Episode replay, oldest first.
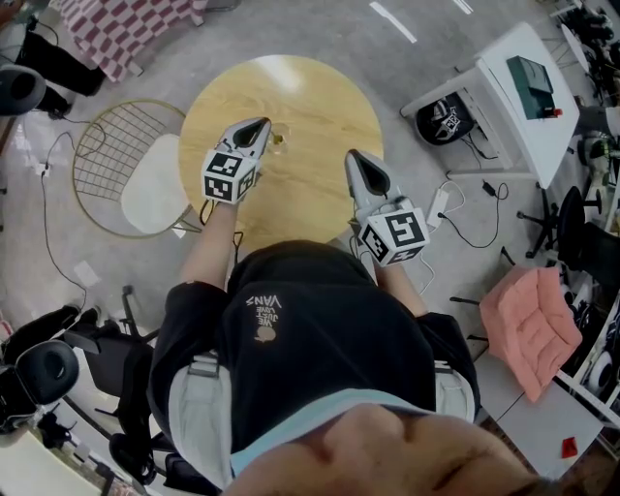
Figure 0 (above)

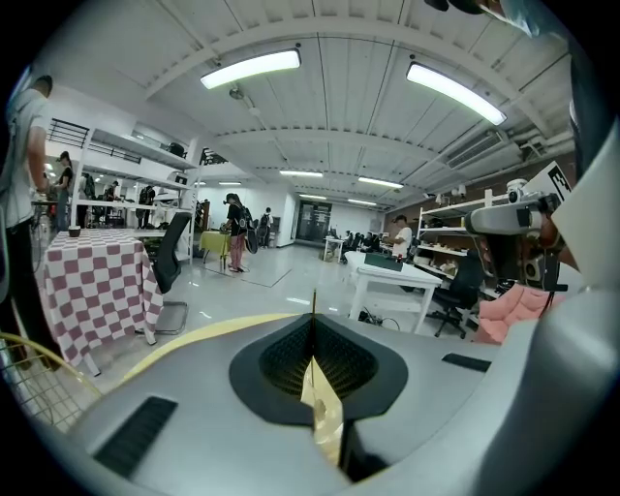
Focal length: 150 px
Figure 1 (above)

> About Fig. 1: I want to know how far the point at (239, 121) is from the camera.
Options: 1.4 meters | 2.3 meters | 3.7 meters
2.3 meters
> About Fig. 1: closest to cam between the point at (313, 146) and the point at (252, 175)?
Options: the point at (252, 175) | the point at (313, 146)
the point at (313, 146)
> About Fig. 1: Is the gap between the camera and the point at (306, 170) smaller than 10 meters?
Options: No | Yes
Yes
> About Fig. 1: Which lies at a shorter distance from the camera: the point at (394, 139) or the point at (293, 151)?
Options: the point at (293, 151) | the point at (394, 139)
the point at (394, 139)
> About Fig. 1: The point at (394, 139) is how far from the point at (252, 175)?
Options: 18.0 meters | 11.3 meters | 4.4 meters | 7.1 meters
4.4 meters
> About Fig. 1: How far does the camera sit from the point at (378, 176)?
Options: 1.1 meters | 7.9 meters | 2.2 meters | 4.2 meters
4.2 meters
